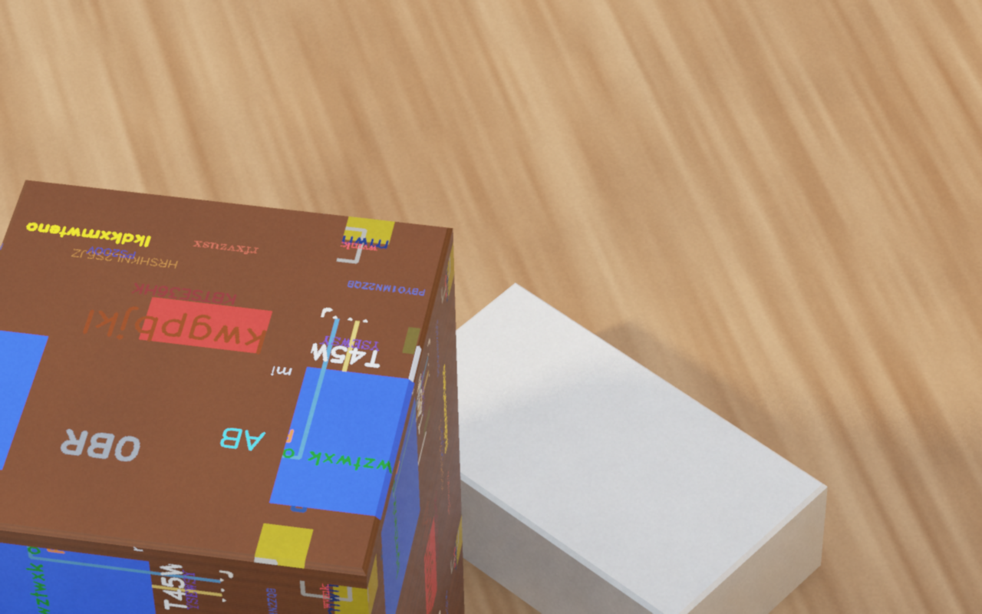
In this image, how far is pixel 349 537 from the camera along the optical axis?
1.703ft

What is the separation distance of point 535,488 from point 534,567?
15 mm

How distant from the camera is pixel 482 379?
67.2 cm

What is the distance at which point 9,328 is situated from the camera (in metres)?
0.55

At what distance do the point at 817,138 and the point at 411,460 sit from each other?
0.745 ft

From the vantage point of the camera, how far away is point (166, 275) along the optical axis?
0.56m

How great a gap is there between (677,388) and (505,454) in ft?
0.12

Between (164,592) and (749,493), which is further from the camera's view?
(749,493)

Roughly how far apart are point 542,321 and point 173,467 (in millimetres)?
165

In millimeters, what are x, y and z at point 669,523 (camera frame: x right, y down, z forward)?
(33, 40, 647)

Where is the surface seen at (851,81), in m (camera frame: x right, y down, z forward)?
(0.078, -0.049, 0.763)

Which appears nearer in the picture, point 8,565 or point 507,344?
point 8,565

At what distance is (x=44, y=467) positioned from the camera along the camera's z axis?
52.9 centimetres

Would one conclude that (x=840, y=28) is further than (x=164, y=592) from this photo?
Yes

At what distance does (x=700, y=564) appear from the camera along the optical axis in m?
0.64

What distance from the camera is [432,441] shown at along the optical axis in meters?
0.57

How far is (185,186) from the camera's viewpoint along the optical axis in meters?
0.74
